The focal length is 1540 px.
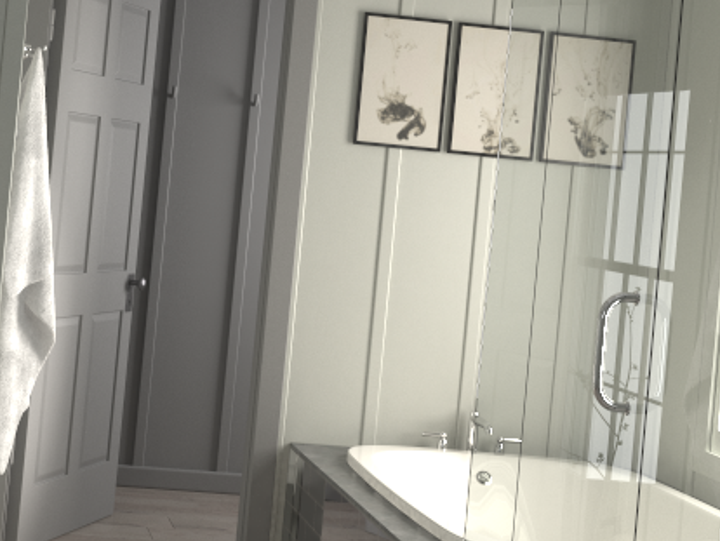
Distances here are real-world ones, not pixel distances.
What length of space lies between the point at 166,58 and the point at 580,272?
3.61m

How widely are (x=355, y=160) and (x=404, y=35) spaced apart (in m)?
0.47

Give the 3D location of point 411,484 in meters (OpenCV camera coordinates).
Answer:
(0.16, 0.70, 5.25)

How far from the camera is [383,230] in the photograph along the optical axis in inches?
214

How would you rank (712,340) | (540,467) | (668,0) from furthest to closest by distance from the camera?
(540,467) → (668,0) → (712,340)

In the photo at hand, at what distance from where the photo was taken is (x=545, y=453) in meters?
3.36

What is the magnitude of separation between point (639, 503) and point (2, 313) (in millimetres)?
2022

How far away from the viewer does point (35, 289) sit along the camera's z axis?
14.1 ft

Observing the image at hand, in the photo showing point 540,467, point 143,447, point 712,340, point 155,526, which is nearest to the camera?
point 712,340

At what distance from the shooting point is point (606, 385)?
3.09 m

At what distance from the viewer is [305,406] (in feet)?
17.8

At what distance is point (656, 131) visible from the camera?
2953mm

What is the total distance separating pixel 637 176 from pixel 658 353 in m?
0.35

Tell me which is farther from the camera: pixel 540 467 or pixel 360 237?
pixel 360 237

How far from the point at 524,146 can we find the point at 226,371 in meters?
3.28

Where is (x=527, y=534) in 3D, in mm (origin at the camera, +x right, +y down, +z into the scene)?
(348, 560, 3425)

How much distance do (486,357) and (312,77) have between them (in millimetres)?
1863

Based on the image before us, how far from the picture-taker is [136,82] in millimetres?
5805

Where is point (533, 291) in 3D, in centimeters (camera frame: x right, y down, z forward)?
(37, 4, 349)

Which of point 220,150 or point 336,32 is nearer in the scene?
point 336,32

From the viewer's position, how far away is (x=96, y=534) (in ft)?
18.6

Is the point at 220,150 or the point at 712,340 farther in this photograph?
the point at 220,150

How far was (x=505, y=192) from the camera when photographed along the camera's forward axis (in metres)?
3.70
